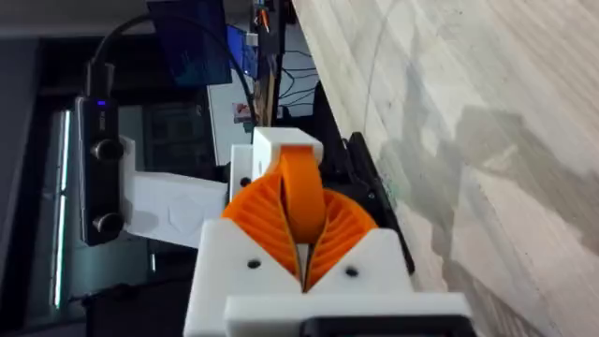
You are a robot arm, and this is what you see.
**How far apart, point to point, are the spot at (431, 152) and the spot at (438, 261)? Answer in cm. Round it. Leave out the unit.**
11

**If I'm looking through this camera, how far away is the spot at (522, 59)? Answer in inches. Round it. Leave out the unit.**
9

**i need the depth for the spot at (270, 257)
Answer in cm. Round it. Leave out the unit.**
14

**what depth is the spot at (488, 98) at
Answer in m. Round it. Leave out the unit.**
0.25

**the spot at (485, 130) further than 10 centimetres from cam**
yep

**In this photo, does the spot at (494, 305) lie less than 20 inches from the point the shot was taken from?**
yep

